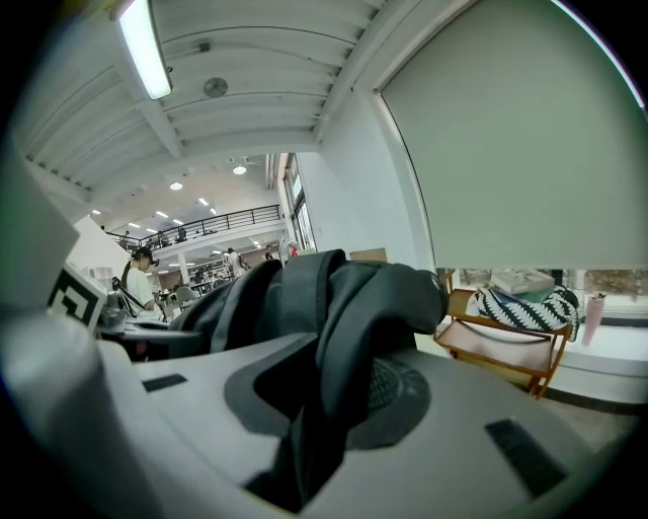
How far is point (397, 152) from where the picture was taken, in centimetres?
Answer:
105.6 centimetres
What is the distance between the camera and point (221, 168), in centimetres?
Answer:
519.2 centimetres
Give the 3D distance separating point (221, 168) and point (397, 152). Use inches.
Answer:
287.7 inches
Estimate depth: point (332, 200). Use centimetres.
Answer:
212.5 centimetres
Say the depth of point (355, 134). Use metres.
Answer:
1.300 metres
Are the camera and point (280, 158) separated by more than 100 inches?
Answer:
yes
